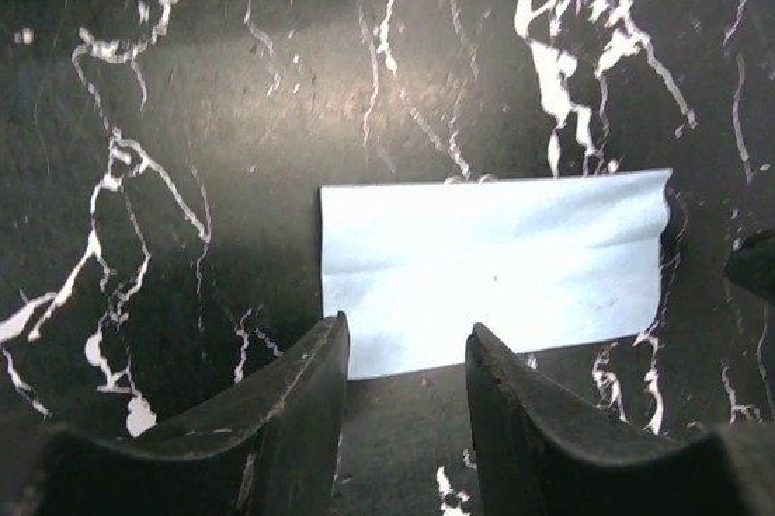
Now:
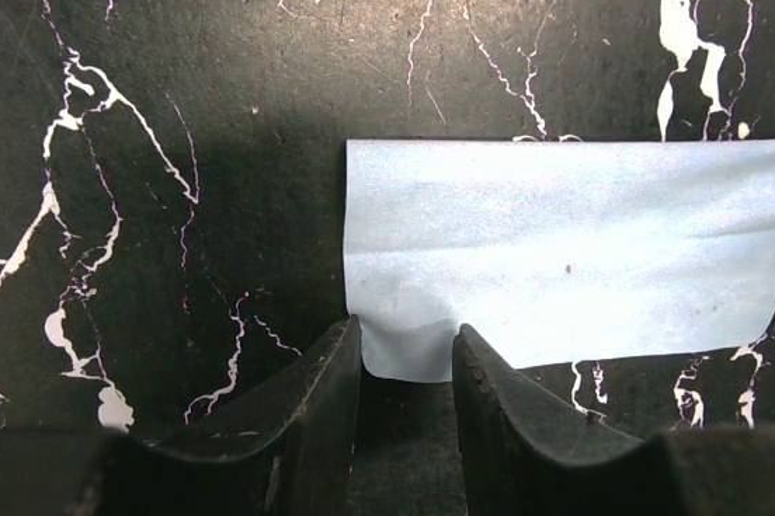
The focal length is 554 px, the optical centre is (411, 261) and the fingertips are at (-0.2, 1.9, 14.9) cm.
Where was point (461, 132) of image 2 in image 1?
[406, 178]
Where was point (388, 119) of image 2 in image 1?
[351, 171]
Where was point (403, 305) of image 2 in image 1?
[368, 312]
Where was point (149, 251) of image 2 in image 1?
[171, 281]
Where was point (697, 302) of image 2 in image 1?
[597, 299]
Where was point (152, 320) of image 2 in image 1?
[173, 338]
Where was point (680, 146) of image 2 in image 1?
[566, 180]
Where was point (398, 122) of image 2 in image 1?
[359, 173]
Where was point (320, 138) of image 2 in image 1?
[302, 187]
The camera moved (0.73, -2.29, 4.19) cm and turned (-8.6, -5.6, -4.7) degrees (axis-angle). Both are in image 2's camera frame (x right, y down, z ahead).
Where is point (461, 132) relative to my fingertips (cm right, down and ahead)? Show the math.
In image 1: (406, 178)
Lens distortion: small
Without the rotation = (406, 178) rotated by (8.6, 5.6, 4.7) degrees = (472, 92)
Parallax in y = 92 − 132 = -40 px
Pixels from centre = 92 − 261 = -169 px
Depth = (focal length × move down − pixels from centre × move ahead) / parallax = (554 × (-2.29) − (-169) × 4.19) / (-40) = (-1268.66 − (-708.11)) / (-40) = -560.55 / (-40) = 14.0 cm
Right of the camera = (x − centre x) × depth / focal length = (461 − 411) × 14.0 / 554 = 1.3 cm
Down from the camera = (y − centre y) × depth / focal length = (132 − 261) × 14.0 / 554 = -3.3 cm
From the fingertips = (right, down, depth) − fingertips = (1.3, -3.3, 14.0) − (-0.2, 1.9, 14.9) = (1.5, -5.2, -0.9) cm
If I closed now, would that point be between the fingertips? no
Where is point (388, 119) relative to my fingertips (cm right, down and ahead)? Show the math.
In image 1: (351, 171)
Lens distortion: small
Without the rotation = (351, 171) rotated by (8.6, 5.6, 4.7) degrees = (416, 81)
Parallax in y = 81 − 119 = -38 px
Pixels from centre = 81 − 261 = -180 px
Depth = (focal length × move down − pixels from centre × move ahead) / parallax = (554 × (-2.29) − (-180) × 4.19) / (-38) = (-1268.66 − (-754.2)) / (-38) = -514.46 / (-38) = 13.5 cm
Right of the camera = (x − centre x) × depth / focal length = (388 − 411) × 13.5 / 554 = -0.6 cm
Down from the camera = (y − centre y) × depth / focal length = (119 − 261) × 13.5 / 554 = -3.5 cm
From the fingertips = (right, down, depth) − fingertips = (-0.6, -3.5, 13.5) − (-0.2, 1.9, 14.9) = (-0.4, -5.4, -1.4) cm
If I closed now, would that point be between the fingertips? no
